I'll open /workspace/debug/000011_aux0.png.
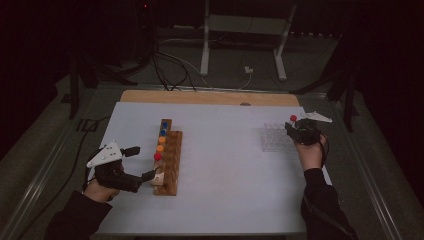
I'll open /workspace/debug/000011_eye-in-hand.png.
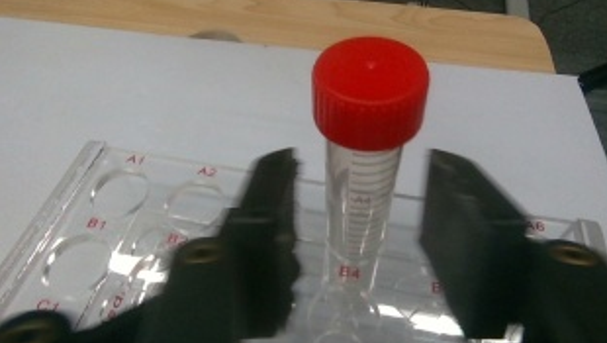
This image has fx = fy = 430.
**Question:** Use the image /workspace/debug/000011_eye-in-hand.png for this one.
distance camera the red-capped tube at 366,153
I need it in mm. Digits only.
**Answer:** 76

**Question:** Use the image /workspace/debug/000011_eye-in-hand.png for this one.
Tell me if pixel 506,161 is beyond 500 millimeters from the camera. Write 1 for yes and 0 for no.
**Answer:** 0

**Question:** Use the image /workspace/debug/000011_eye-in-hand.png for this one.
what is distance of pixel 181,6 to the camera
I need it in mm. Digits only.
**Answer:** 350

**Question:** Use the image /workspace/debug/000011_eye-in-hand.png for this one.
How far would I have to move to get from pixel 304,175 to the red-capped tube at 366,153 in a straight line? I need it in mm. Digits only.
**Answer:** 142

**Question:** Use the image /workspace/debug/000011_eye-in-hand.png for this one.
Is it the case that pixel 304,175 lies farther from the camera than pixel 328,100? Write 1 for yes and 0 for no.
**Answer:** 1

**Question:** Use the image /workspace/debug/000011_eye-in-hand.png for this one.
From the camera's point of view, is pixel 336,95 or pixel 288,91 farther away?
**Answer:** pixel 288,91

